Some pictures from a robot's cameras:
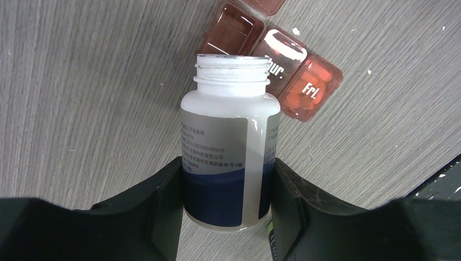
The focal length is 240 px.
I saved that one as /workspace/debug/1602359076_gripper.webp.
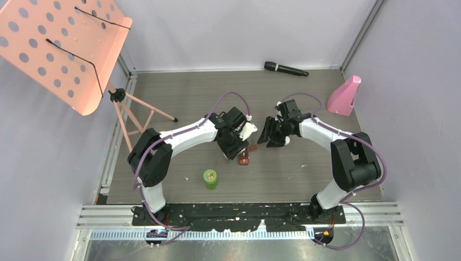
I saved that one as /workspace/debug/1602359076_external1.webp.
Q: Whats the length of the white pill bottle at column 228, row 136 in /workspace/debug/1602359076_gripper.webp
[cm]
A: Around 8.3 cm.
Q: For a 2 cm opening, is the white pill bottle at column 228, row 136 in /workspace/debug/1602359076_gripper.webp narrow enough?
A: Nope.
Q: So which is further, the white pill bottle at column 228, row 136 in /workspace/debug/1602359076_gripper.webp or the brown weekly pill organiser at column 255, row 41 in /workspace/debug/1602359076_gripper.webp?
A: The brown weekly pill organiser.
